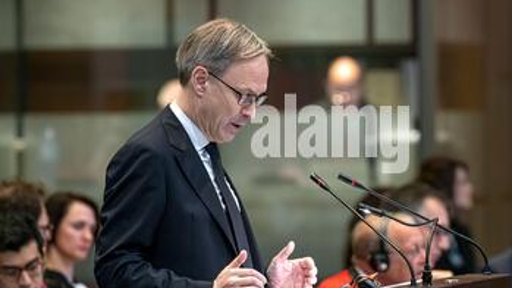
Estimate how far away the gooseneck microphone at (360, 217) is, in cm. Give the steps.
Opposite edges: (312, 173), (416, 279)
True span across the view ≈ 37.9 cm
Apparent span = sqrt((416 - 312)^2 + (279 - 173)^2) = 148 px
Focal length ≈ 3120 px
Depth = focal length * true span / apparent span = 3120 * 37.9 / 148 = 799.0 cm
